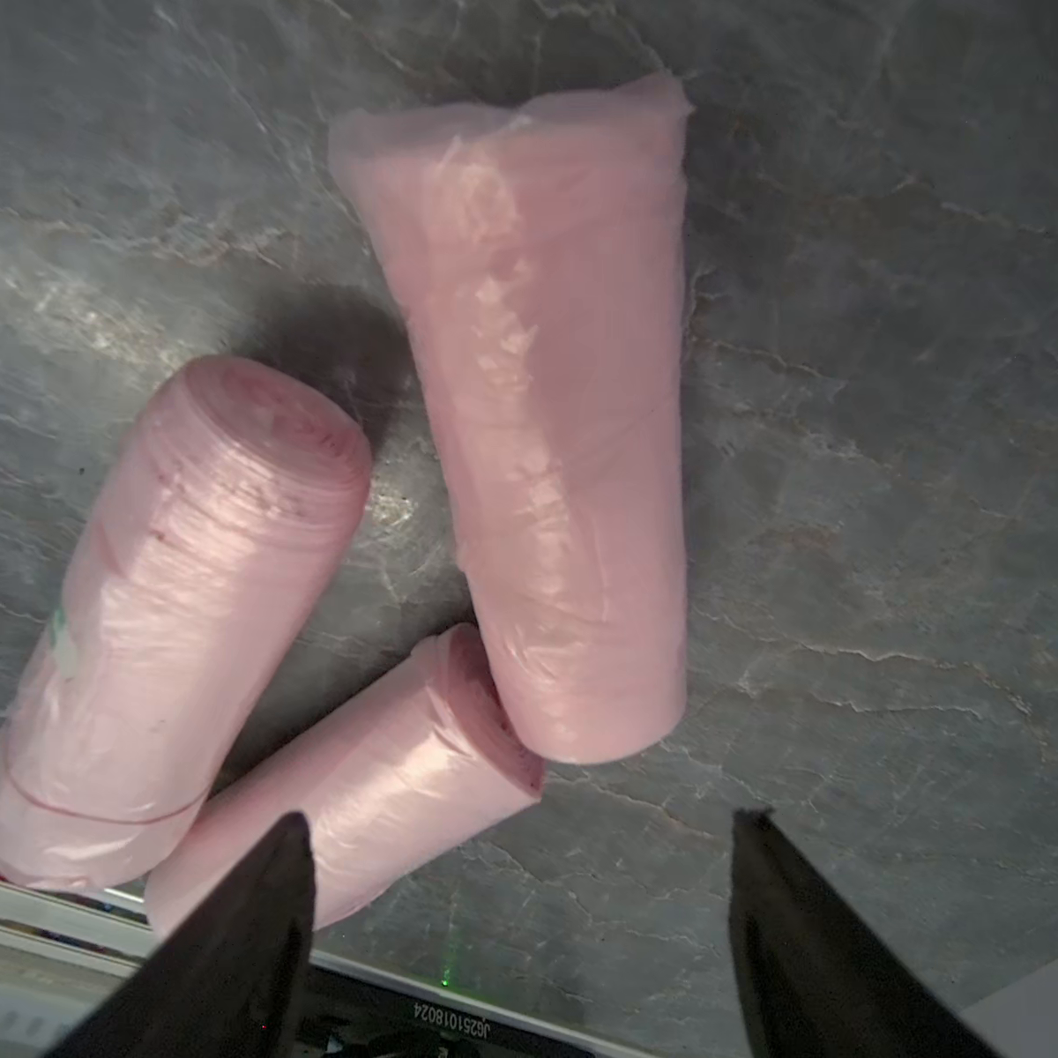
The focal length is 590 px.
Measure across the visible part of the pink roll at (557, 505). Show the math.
True size ≈ 12.8 cm
Opposite edges: (507, 110), (590, 762)
Size in pixels = √((590 - 507)² + (762 - 110)²) = 657 px
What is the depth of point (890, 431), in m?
0.16
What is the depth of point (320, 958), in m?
0.29
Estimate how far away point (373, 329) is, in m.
0.14
